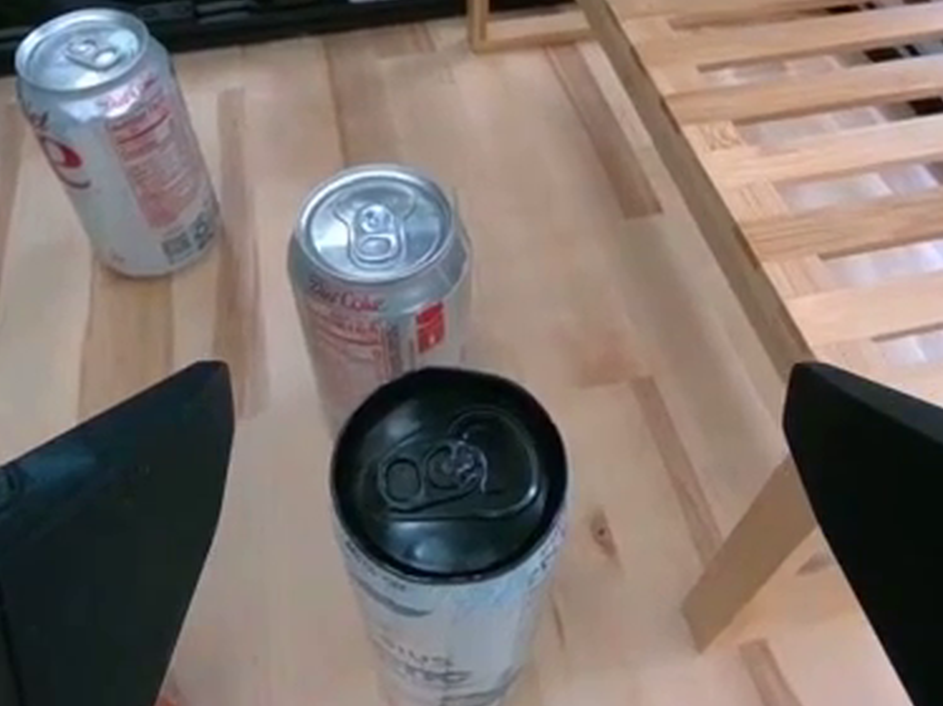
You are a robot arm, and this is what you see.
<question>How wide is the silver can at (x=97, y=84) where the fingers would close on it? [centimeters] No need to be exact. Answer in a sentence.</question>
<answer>I'd say 6 cm.</answer>
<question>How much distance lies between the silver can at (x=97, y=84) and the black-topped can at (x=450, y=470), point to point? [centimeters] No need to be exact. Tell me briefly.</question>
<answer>Around 24 cm, point to point.</answer>
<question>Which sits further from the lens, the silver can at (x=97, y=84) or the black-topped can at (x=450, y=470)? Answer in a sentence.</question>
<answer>The silver can is the farther one.</answer>
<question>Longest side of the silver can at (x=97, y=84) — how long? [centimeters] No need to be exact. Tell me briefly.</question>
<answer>around 13 cm</answer>
